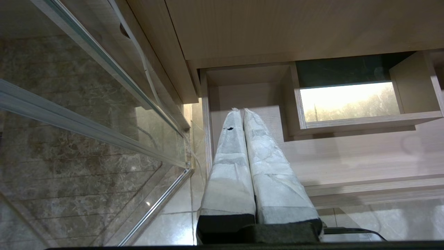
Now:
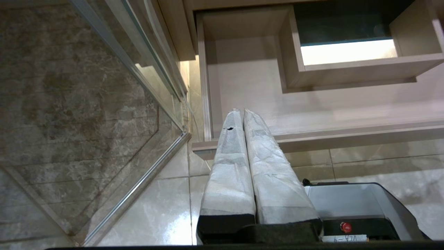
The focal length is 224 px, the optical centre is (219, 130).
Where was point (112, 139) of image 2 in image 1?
[117, 174]
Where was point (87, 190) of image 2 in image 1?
[93, 225]
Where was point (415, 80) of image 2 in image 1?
[414, 129]
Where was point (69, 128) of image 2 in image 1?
[75, 163]
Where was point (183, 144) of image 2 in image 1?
[186, 180]
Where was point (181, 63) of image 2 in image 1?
[184, 105]
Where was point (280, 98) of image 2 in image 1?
[282, 146]
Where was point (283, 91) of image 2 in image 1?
[285, 139]
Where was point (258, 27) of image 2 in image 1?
[260, 76]
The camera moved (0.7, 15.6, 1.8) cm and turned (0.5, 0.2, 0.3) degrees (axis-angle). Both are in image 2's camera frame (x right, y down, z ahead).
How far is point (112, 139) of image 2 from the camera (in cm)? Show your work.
Same point in image 1: (117, 174)
Lens distortion: small
With the camera's turn undone = (117, 174) rotated by (-0.5, -0.2, -0.3) degrees = (116, 177)
Shift in y = 177 − 139 = 38 px
Pixels from centre = 177 − 130 = 47 px
Depth = (focal length × move down − pixels from centre × move ahead) ÷ shift = (224 × 15.6 − 47 × 1.8) ÷ 38 = (3494.4 − 84.6) ÷ 38 = 3409.8 ÷ 38 = 89.7 cm
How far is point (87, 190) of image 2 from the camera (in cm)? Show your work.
Same point in image 1: (93, 225)
Lens distortion: small
With the camera's turn undone = (93, 225) rotated by (-0.5, -0.2, -0.3) degrees = (92, 228)
Shift in y = 228 − 190 = 38 px
Pixels from centre = 228 − 130 = 98 px
Depth = (focal length × move down − pixels from centre × move ahead) ÷ shift = (224 × 15.6 − 98 × 1.8) ÷ 38 = (3494.4 − 176.4) ÷ 38 = 3318 ÷ 38 = 87.3 cm
